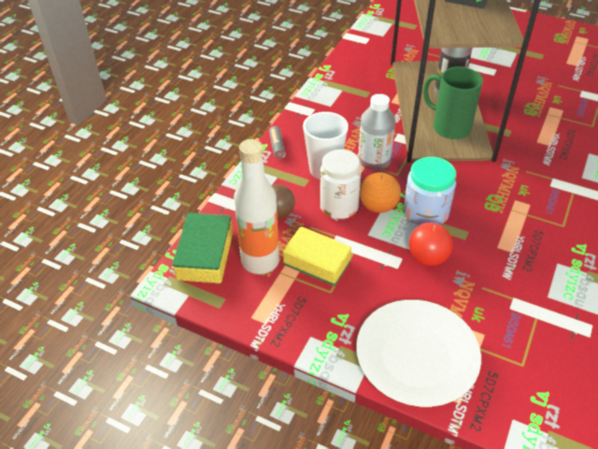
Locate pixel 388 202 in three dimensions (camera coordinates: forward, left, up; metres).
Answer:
(1.057, -0.145, 0.036)

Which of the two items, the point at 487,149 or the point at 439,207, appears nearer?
the point at 439,207

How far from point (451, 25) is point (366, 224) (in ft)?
1.137

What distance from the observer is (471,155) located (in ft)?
3.879

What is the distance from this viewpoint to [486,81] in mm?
1350

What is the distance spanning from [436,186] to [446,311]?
197 mm

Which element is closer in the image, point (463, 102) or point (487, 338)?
point (487, 338)

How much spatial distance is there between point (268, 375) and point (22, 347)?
0.731m

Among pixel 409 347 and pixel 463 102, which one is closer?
pixel 409 347

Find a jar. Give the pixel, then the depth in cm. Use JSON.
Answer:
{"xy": [340, 183], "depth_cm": 102.3}

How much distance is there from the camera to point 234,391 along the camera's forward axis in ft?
5.915

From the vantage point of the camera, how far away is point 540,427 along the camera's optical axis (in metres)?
0.832

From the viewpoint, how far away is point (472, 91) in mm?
1138

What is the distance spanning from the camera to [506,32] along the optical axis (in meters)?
1.030

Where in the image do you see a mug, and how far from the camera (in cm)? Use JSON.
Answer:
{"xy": [455, 101], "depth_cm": 115.4}

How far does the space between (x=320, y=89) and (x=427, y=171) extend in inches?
15.87

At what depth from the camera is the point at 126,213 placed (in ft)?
7.469

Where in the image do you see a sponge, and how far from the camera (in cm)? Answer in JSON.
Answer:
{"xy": [317, 255], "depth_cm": 98.8}

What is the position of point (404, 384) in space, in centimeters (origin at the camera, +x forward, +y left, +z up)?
(87.0, -14.1, -21.4)

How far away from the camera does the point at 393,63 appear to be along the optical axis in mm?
1389
